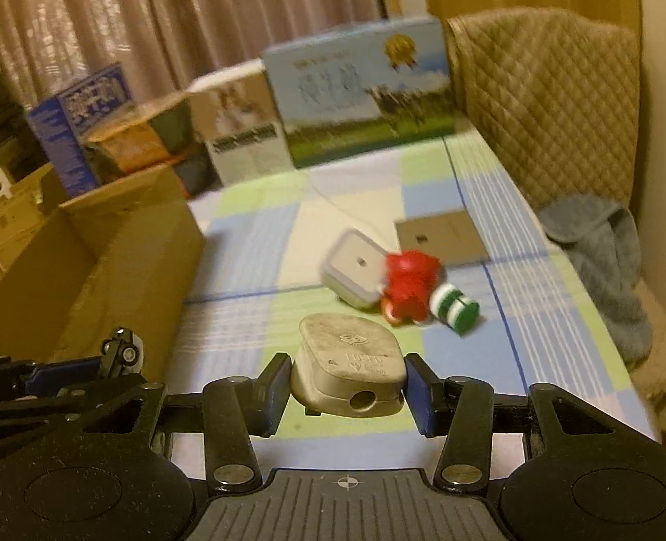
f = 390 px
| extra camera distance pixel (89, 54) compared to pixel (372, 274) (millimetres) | 945 |
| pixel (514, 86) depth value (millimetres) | 606 |
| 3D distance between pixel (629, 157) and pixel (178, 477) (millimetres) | 930 |
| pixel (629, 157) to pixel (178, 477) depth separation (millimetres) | 585 |
